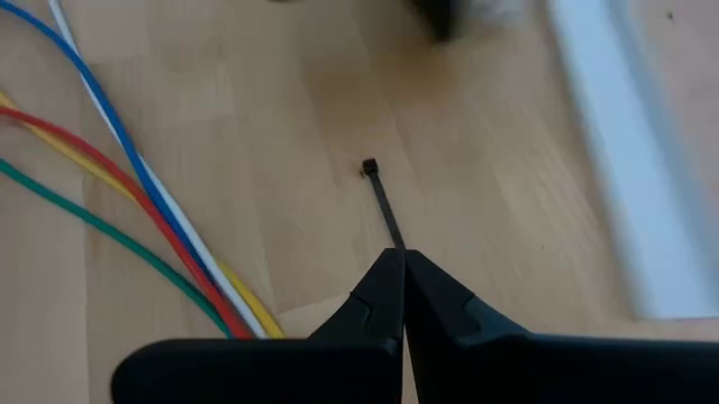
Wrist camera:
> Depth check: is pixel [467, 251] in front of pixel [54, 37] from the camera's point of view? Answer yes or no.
yes
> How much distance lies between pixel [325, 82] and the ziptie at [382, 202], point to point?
8.8 cm
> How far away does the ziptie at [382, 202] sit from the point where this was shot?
20.1 cm
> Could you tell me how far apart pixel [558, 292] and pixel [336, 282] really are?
11.6 cm
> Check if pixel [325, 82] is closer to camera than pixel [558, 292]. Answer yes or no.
no
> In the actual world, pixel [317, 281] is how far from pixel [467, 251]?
8.1 cm
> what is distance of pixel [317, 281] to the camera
18.5 cm
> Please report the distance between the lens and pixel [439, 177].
20.9 cm
